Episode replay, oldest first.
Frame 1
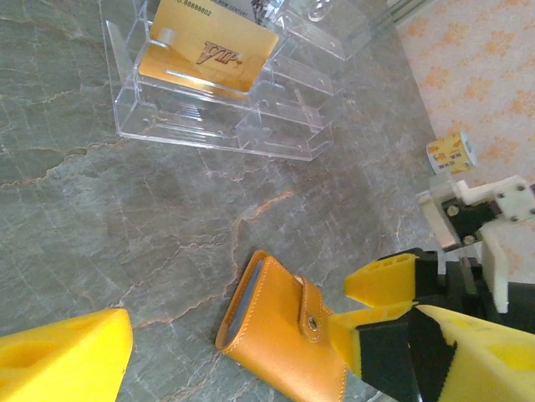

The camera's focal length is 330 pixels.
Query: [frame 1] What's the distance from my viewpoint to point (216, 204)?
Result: Its depth is about 239 mm.
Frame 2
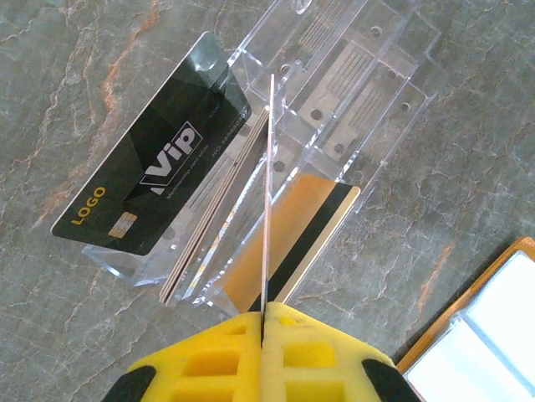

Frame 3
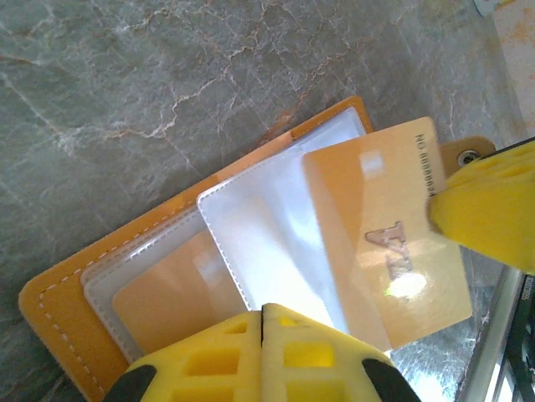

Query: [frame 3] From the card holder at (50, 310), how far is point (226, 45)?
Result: ~103 mm
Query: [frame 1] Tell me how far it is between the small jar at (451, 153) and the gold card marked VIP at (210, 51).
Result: About 538 mm apart.
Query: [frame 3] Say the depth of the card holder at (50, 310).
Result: It's about 72 mm away.
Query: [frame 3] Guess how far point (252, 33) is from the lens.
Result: I'd say 135 mm.
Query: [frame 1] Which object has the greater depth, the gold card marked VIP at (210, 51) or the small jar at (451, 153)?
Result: That would be the small jar.
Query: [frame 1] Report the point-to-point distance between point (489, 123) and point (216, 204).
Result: It's about 687 mm.
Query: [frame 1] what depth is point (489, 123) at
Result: Roughly 677 mm.
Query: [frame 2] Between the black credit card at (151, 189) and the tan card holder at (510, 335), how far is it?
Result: ~259 mm
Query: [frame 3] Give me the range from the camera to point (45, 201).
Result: Maybe 77 mm.
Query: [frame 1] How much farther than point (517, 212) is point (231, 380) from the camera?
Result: By about 38 mm.
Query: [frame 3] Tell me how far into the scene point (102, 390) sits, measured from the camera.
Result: The depth is 76 mm.
